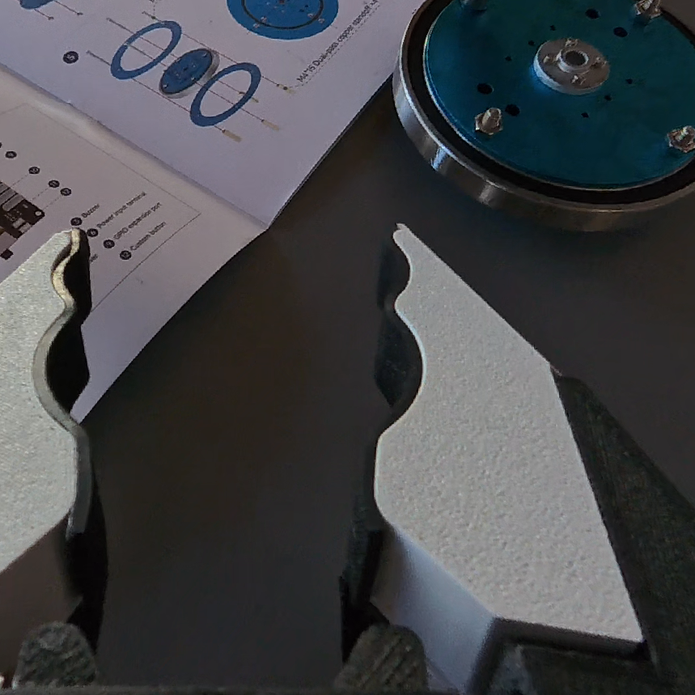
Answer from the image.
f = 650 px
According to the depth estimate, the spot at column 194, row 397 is 16.5 centimetres from the camera.
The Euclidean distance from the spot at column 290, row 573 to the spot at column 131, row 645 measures 3.8 centimetres.
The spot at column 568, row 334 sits 19.1 centimetres from the camera.
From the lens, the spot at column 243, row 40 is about 21.2 centimetres away.
